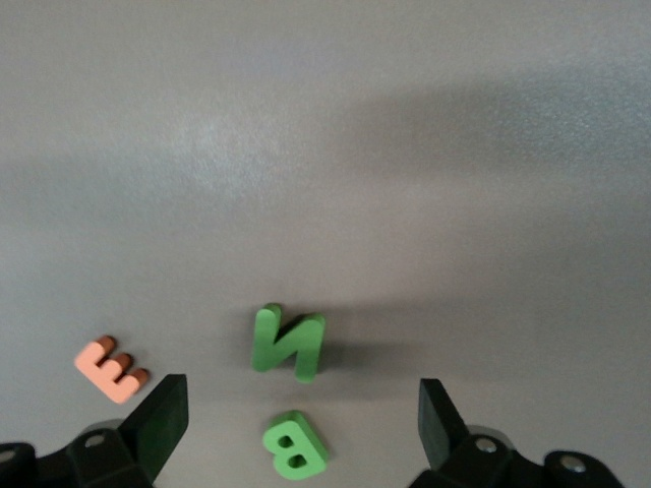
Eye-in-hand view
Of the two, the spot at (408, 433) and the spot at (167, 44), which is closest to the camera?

spot at (167, 44)

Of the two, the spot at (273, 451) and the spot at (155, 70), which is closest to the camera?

spot at (155, 70)

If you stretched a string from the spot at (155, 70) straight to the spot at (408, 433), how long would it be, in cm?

19.6

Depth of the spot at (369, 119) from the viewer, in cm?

15.4

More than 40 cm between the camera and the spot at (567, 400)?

No.

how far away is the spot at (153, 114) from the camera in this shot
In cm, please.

16.4

